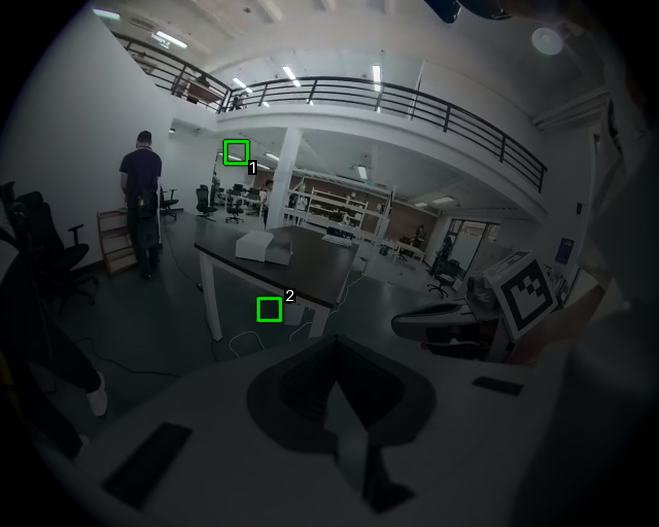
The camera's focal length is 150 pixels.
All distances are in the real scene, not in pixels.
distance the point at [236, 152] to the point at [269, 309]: 6.33 meters
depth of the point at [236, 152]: 4.67 meters
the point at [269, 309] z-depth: 1.46 meters
